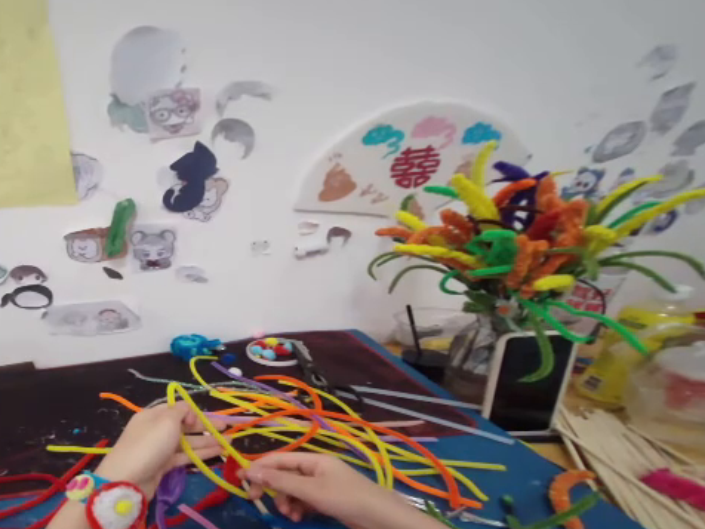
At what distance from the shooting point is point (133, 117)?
1.746 ft

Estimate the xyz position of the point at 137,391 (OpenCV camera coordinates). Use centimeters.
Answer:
(-25.6, 20.9, 53.0)

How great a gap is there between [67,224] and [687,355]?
713 mm

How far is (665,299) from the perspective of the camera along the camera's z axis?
764 millimetres

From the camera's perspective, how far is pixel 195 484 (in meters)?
0.391

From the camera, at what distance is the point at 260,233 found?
2.245 feet

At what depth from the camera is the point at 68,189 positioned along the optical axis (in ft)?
1.703

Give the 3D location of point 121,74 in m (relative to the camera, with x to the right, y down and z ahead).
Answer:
(-0.244, -0.277, 0.510)

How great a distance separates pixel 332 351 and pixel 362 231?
0.763 feet

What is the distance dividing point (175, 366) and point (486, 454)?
380mm

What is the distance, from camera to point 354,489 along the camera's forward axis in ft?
1.130

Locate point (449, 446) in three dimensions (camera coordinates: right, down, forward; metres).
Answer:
(0.099, 0.253, 0.535)

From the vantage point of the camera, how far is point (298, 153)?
660 millimetres

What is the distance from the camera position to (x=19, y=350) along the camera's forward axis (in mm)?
555

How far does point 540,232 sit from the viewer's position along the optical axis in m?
0.508
